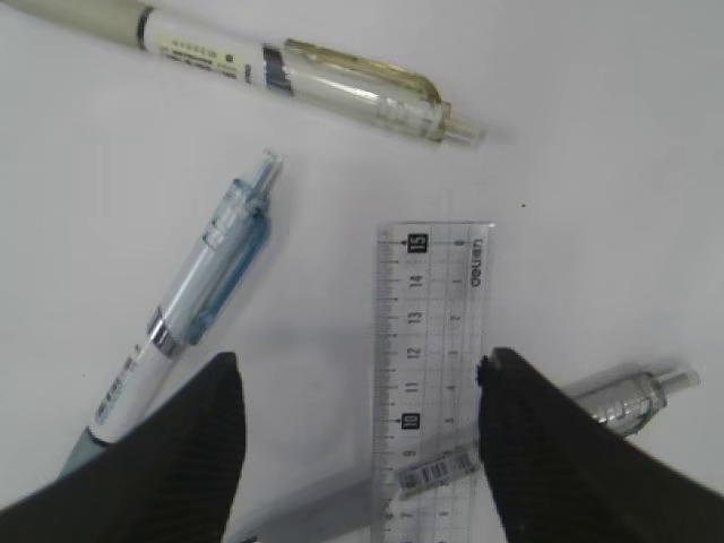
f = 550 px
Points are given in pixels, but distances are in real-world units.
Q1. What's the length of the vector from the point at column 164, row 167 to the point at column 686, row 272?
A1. 0.153 m

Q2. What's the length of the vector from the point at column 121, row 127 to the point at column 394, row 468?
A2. 0.125 m

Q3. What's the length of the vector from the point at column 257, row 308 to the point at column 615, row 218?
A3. 0.107 m

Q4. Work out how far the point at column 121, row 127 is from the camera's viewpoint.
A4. 0.160 m

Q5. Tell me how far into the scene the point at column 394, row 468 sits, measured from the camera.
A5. 0.160 m

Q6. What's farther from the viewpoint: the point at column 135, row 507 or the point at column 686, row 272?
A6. the point at column 686, row 272

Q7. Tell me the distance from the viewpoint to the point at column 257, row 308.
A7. 0.165 m

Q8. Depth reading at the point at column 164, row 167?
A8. 0.161 m

